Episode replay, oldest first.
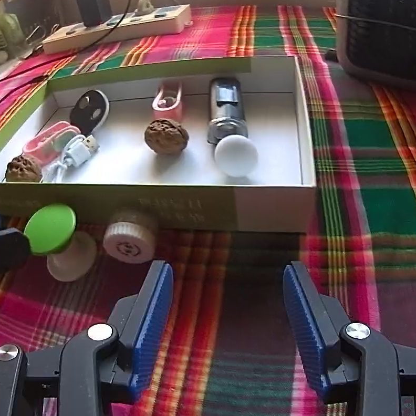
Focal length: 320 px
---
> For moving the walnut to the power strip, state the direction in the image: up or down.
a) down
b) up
b) up
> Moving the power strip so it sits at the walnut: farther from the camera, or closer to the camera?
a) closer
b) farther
a) closer
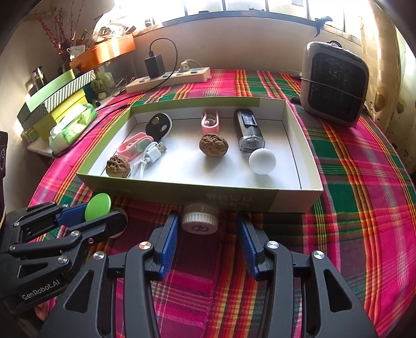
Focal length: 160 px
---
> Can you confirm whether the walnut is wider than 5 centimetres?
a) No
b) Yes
a) No
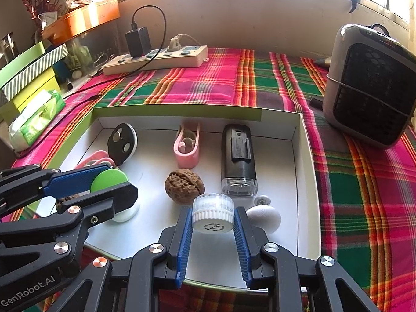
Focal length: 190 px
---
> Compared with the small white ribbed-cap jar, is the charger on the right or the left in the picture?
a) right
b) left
b) left
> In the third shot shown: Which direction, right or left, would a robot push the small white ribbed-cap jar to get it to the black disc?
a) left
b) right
a) left
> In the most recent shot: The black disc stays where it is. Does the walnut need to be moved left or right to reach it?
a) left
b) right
a) left
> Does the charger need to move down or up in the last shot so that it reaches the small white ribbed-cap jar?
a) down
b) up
a) down
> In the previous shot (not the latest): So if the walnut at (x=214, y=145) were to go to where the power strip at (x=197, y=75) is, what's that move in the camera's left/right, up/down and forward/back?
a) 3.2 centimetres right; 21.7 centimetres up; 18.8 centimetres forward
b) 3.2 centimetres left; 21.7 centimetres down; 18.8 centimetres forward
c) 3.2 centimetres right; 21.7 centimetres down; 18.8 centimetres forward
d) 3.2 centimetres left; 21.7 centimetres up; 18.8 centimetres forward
d) 3.2 centimetres left; 21.7 centimetres up; 18.8 centimetres forward
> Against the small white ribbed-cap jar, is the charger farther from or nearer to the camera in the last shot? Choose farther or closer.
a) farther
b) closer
a) farther
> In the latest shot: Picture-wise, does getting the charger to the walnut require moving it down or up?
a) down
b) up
a) down
